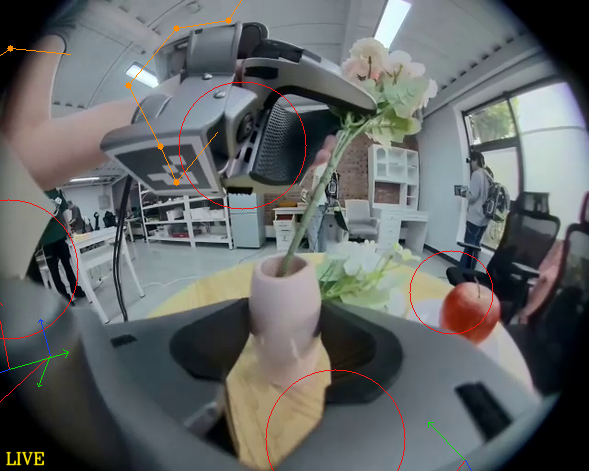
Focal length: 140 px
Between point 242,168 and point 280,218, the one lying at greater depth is point 280,218.
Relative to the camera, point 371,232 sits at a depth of 7ft.
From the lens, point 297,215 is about 9ft away.
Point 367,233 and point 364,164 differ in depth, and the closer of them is point 367,233.
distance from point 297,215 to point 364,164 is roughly 5ft
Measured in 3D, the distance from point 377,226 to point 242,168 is 8ft.
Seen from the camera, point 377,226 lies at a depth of 7ft.
